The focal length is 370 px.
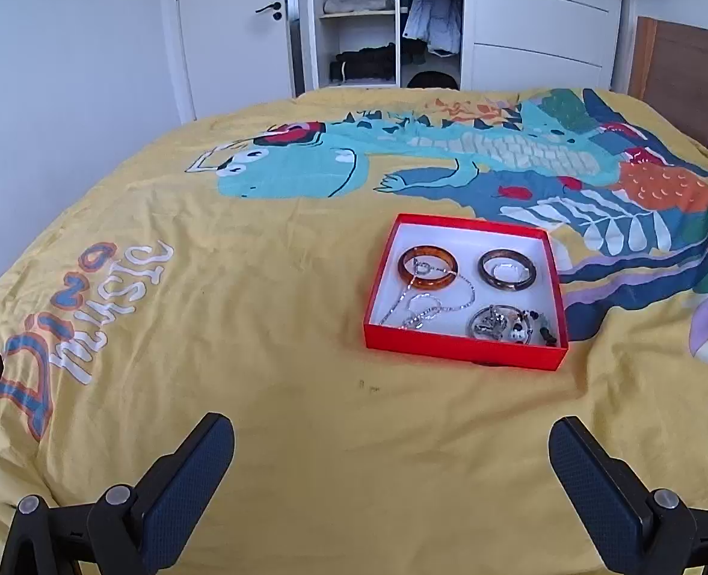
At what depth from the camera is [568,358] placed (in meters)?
0.335

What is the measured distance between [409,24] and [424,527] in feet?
5.818

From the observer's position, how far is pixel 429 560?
0.698 feet

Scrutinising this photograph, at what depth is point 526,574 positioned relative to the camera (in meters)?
0.190

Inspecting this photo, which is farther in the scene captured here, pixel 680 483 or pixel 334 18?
pixel 334 18

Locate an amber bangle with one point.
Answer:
(409, 262)

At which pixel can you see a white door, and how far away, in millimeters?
(225, 14), 1697 millimeters

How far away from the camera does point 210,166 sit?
81.3 cm

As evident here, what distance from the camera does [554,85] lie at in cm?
133.4

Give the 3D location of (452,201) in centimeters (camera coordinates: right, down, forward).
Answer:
(15.6, -14.0, 57.4)

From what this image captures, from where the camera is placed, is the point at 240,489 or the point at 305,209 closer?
the point at 240,489

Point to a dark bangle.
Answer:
(508,267)

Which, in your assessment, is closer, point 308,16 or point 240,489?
point 240,489

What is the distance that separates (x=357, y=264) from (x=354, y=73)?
1.532m

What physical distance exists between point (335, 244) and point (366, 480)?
13.00 inches

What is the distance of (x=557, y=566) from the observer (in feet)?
0.614

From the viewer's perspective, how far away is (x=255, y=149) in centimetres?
85.8

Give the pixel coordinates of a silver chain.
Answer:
(430, 305)

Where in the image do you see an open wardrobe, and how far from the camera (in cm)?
(383,1), 134.6 cm

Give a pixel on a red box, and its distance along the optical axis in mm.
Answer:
[559,321], 346 mm

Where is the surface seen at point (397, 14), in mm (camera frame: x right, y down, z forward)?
(156, -1234, 1329)

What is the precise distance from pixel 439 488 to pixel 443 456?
0.097 feet

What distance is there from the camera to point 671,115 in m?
0.852
